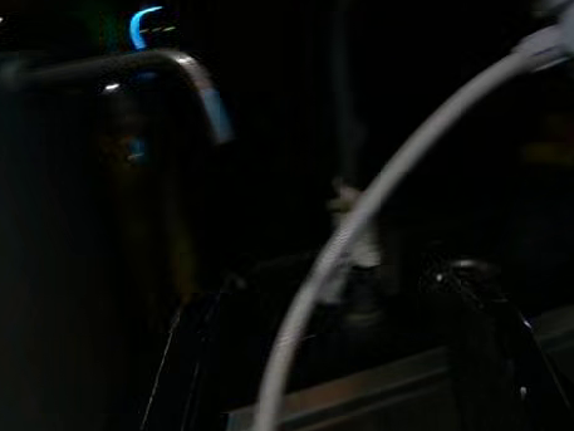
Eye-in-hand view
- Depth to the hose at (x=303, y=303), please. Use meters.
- Somewhere near 0.281 meters.
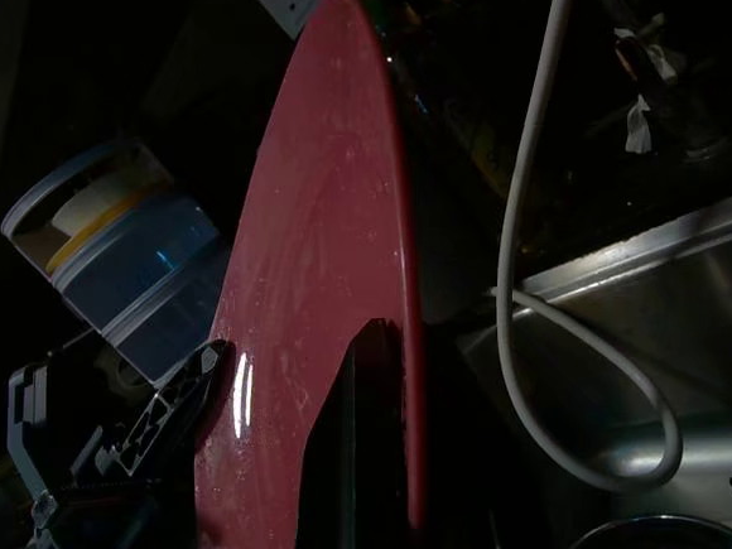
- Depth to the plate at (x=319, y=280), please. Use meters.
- Somewhere near 0.151 meters.
